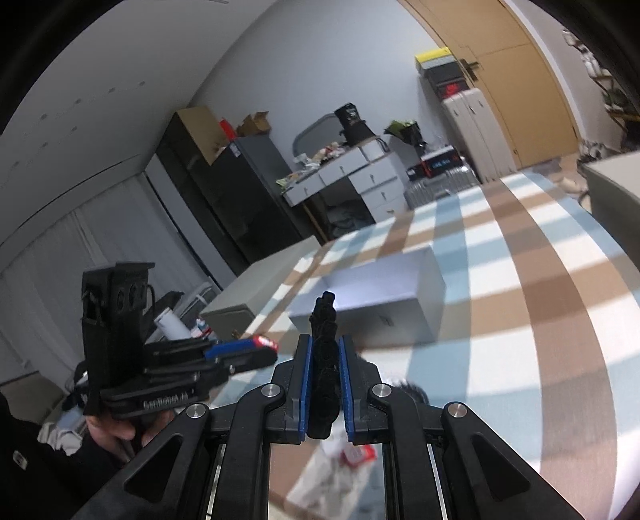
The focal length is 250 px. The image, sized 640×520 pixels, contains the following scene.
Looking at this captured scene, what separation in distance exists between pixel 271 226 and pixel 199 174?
1.107 metres

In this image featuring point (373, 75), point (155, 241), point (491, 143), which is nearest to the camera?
point (491, 143)

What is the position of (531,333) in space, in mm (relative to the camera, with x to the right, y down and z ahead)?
(184, 50, 161)

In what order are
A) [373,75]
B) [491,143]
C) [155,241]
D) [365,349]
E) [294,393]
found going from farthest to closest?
[155,241] > [373,75] > [491,143] > [365,349] > [294,393]

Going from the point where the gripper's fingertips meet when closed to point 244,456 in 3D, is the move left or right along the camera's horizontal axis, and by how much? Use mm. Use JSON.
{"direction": "left", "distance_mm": 22}

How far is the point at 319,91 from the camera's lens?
1.773 metres

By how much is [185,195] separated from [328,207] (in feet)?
6.017

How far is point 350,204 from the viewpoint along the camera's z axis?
2156 mm

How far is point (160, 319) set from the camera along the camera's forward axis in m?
1.130

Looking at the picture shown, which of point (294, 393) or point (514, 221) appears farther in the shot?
point (514, 221)

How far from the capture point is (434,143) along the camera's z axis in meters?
1.453

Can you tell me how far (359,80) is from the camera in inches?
62.96

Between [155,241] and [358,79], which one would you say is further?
[155,241]

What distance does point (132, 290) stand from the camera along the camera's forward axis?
15.3cm

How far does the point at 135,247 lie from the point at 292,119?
102.89 inches

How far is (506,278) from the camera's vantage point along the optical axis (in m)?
0.235

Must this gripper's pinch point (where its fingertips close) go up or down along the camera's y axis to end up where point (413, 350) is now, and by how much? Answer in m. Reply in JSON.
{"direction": "down", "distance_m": 0.041}

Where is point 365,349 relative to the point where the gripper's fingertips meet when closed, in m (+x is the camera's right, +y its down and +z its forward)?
(0.046, 0.050, 0.159)

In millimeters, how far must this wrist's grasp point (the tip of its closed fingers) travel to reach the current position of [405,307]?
119

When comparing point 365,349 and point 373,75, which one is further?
point 373,75

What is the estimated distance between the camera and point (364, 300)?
0.835ft

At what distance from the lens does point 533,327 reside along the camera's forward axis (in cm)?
16.3

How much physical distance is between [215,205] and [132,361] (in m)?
2.724

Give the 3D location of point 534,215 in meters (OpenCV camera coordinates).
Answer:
(0.336, -0.101, 0.283)

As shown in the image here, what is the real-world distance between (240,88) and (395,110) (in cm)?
168.4

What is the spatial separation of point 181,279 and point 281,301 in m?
3.132

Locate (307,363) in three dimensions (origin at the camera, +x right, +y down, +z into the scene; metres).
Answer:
(-0.008, 0.035, 0.095)
